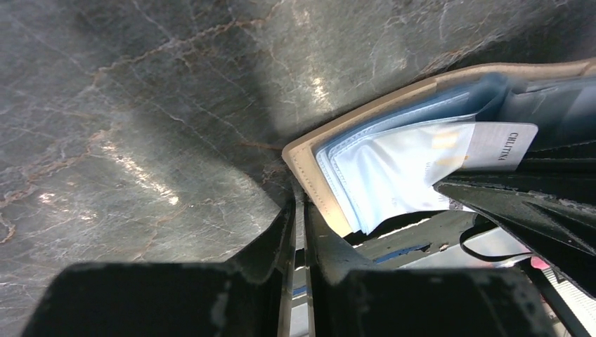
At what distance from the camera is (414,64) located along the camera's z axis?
0.097 meters

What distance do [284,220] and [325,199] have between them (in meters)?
0.030

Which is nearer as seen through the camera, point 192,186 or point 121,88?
point 121,88

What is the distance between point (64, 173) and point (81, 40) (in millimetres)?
46

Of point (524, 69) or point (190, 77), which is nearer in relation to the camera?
point (190, 77)

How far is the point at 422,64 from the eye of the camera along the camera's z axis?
9.8 cm

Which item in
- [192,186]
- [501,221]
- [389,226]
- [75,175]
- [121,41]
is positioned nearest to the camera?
[121,41]

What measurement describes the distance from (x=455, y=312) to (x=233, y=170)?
0.093 meters

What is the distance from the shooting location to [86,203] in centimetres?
10.2

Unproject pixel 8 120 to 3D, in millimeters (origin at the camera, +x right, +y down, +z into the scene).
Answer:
(-69, -12, 71)

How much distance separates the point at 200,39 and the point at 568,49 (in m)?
0.134

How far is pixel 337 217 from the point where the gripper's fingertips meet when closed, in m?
0.021

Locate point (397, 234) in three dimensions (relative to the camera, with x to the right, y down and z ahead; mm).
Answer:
(74, 51, 239)

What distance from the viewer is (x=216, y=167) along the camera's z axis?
0.354 ft

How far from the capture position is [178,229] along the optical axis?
13.4 cm

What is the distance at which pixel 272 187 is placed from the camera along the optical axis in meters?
0.130

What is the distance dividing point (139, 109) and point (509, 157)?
12.8cm

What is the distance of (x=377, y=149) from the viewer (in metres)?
0.118

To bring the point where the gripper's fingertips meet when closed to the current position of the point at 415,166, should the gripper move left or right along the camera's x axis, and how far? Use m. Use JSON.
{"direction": "right", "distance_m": 0.050}

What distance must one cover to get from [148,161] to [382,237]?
186 millimetres

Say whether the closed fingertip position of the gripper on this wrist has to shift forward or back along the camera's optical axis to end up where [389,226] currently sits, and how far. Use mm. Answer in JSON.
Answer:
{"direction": "forward", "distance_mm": 70}

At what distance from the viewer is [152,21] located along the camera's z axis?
2.50 inches

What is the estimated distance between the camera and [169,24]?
0.065m

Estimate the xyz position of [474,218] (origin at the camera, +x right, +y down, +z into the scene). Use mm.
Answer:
(147, 42, 260)

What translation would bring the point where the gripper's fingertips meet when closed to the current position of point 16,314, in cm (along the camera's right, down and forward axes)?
(-14.3, 5.5, 0.4)

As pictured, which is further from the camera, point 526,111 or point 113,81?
point 526,111

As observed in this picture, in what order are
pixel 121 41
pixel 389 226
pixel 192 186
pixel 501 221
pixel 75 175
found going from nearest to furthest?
pixel 121 41, pixel 75 175, pixel 192 186, pixel 501 221, pixel 389 226
